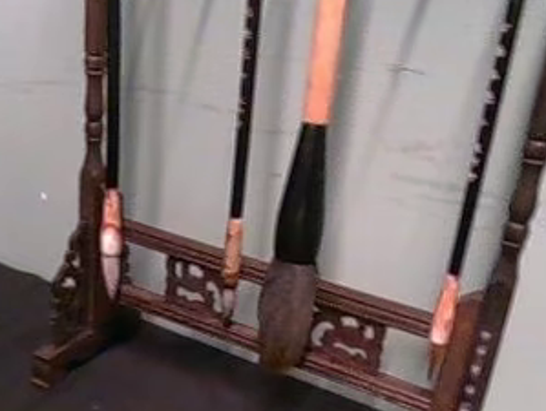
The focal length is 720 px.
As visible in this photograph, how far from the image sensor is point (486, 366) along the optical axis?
361mm

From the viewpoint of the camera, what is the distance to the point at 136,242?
0.445 m

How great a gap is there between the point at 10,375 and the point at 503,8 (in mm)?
368

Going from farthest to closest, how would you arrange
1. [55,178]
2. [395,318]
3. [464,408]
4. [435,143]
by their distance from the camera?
[55,178], [435,143], [395,318], [464,408]

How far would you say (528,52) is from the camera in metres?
0.368

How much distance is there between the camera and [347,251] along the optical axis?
45.0 cm

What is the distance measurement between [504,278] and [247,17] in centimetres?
17.7

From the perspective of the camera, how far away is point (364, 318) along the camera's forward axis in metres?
0.392

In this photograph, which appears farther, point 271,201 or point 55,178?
point 55,178

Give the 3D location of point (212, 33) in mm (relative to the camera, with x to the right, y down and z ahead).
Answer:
(-38, -106, 453)

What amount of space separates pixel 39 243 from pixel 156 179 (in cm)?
14.6

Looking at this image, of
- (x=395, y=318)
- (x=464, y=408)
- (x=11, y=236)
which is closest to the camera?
(x=464, y=408)

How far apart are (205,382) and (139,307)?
0.227ft

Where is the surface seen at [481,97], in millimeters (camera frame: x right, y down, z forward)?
(108, -56, 389)

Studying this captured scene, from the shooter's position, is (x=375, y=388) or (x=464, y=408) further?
(x=375, y=388)

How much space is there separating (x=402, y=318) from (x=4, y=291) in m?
0.340

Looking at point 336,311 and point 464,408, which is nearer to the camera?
point 464,408

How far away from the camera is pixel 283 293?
1.225 feet

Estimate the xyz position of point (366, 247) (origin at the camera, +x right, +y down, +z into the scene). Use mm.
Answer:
(56, 26, 443)

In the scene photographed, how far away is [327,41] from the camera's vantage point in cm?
33.9

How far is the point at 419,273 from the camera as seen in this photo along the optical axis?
432 mm

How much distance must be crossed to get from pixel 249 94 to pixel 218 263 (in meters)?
0.106

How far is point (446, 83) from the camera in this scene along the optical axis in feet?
1.294
